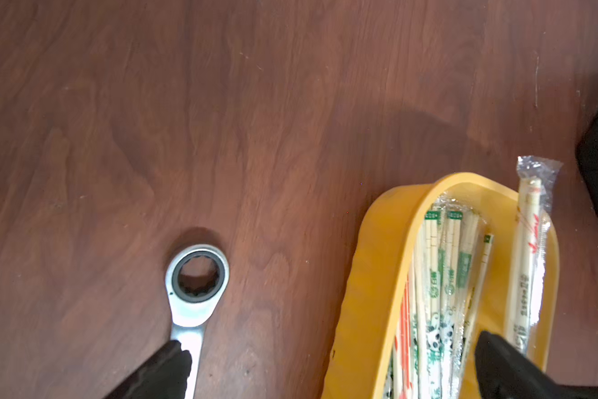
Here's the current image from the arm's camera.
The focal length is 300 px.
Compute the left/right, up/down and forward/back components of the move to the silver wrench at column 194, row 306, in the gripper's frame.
Left: 0.075 m; down: 0.042 m; forward: 0.049 m.
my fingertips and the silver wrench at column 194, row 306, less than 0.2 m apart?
Yes.
